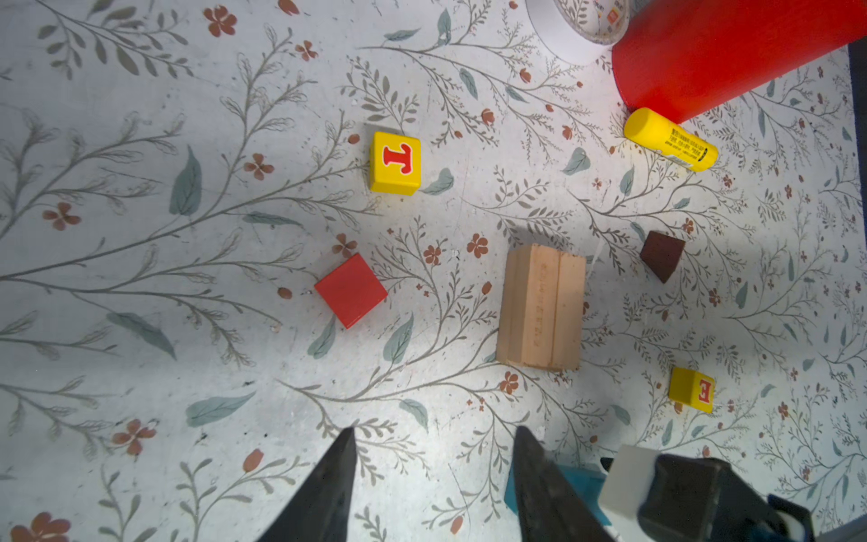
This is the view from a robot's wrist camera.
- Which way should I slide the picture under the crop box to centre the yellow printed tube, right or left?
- left
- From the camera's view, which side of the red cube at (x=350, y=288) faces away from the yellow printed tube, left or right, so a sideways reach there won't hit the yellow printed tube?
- left
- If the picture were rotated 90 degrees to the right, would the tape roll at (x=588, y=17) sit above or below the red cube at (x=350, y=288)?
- below
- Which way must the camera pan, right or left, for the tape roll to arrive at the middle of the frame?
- right
